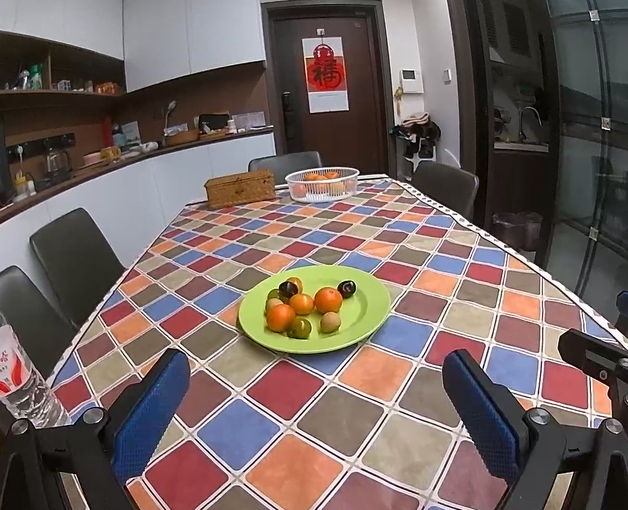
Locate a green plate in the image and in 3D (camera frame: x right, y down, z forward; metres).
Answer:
[369, 324], at (0.073, 0.090, 0.393)

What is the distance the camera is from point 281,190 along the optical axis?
125.0 centimetres

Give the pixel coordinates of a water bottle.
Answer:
[1,359]

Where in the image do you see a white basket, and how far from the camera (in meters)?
(322, 184), 0.967 meters

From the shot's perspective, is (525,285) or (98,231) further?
(98,231)

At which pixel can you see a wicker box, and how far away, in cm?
(240, 190), 109.0 cm

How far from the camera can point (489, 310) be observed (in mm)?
409

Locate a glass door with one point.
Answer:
(621, 138)

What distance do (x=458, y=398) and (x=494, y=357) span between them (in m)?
0.297

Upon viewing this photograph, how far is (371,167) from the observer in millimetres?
2645

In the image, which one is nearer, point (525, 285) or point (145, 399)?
point (145, 399)

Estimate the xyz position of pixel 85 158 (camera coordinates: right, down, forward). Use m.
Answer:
(-1.386, -0.598, 1.426)

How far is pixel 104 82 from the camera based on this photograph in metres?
1.643

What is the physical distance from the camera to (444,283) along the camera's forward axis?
0.493 meters

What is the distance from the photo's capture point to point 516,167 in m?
1.960

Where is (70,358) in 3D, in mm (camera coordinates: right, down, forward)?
(-410, 170, 379)

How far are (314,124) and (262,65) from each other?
2.352 ft

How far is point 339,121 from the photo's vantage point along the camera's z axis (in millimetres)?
2453

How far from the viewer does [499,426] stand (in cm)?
6.4

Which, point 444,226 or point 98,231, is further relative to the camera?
point 98,231

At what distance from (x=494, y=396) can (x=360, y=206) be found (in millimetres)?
884

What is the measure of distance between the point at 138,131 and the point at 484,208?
272.9 centimetres
